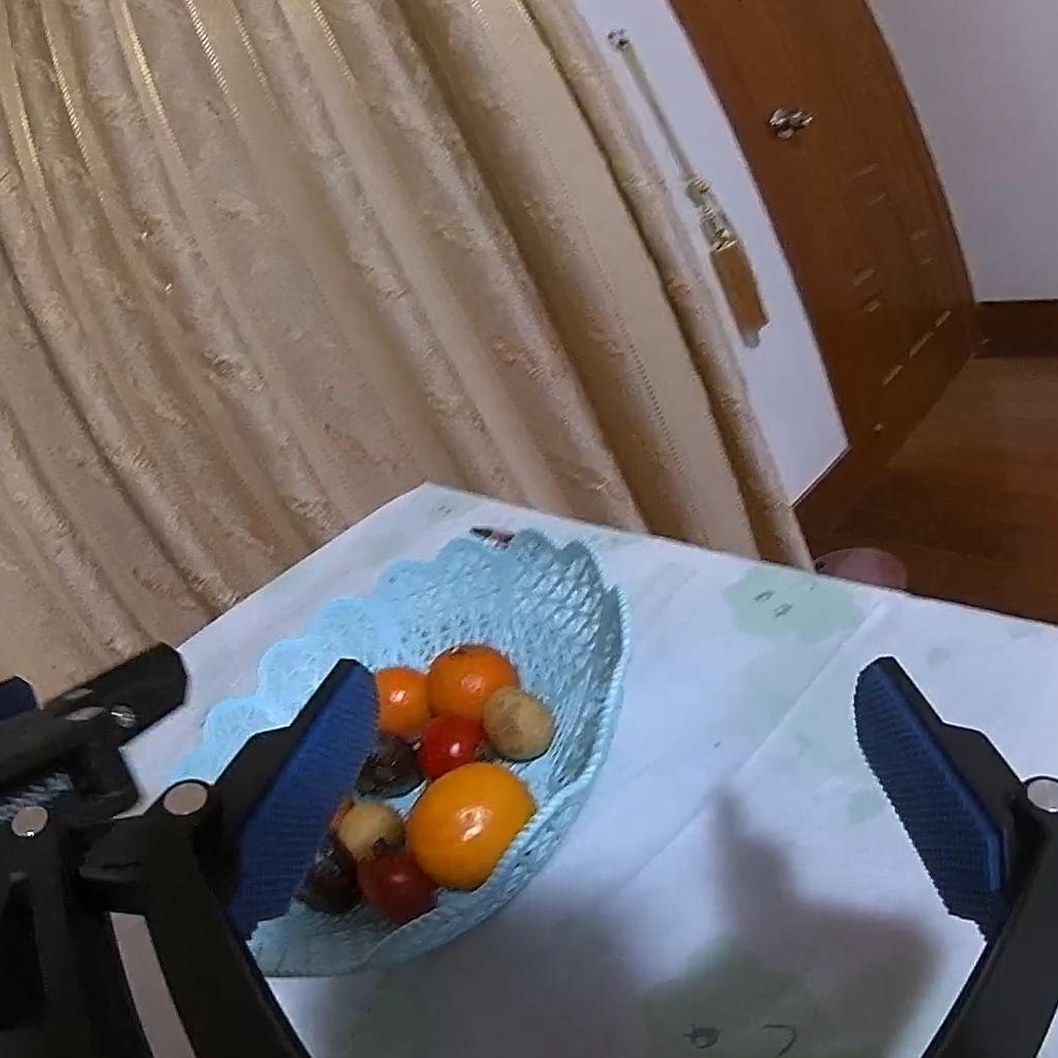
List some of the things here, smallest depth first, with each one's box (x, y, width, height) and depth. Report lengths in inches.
- red tomato: [356, 851, 80, 75]; 6.3 in
- dark purple fruit: [298, 841, 63, 74]; 6.3 in
- orange fruit: [406, 763, 130, 127]; 6.4 in
- brown round fruit: [332, 802, 73, 60]; 7.1 in
- brown round fruit: [482, 688, 73, 73]; 8.2 in
- red tomato: [416, 716, 69, 64]; 8.2 in
- dark purple fruit: [356, 733, 68, 67]; 8.2 in
- orange fruit: [427, 643, 91, 79]; 9.1 in
- orange fruit: [374, 666, 57, 74]; 9.5 in
- light blue plastic basket: [172, 532, 458, 445]; 9.9 in
- hanging brush: [608, 31, 161, 316]; 45.5 in
- pink slipper: [816, 547, 92, 44]; 51.4 in

